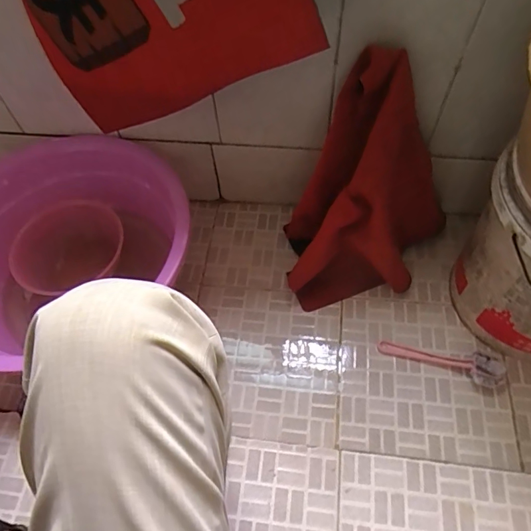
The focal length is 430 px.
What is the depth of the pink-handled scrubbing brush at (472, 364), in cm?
78.0
